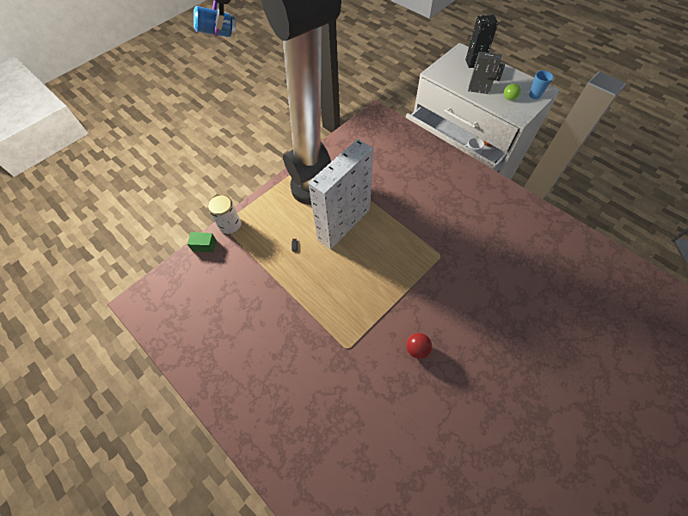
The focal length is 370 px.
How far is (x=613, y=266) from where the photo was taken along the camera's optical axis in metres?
1.117

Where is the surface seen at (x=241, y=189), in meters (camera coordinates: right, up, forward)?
(-0.655, 0.436, 2.389)

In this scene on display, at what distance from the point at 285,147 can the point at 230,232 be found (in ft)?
4.996

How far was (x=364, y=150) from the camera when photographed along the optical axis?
988 millimetres

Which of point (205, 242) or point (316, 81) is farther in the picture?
point (205, 242)

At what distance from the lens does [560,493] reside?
33.35 inches

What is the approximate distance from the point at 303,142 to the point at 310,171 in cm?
12.5

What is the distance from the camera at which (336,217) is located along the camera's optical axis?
106.0cm

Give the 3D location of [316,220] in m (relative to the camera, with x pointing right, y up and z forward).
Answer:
(-0.078, 0.107, 1.074)

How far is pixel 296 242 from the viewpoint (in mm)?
1169

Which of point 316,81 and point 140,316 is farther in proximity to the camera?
point 140,316

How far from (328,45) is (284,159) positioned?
1235mm

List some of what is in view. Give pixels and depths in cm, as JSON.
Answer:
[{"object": "ball", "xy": [419, 346], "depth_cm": 95.0}, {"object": "can", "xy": [224, 214], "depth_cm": 111.3}, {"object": "jar", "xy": [209, 22], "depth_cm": 118.2}, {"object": "block", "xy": [201, 242], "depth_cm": 114.2}]

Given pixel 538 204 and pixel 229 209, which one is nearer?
pixel 229 209

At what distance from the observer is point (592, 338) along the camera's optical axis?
101.5 cm

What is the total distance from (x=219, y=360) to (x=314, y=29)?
820 mm

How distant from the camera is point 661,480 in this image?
0.854 metres

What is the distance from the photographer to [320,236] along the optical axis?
114.6 centimetres
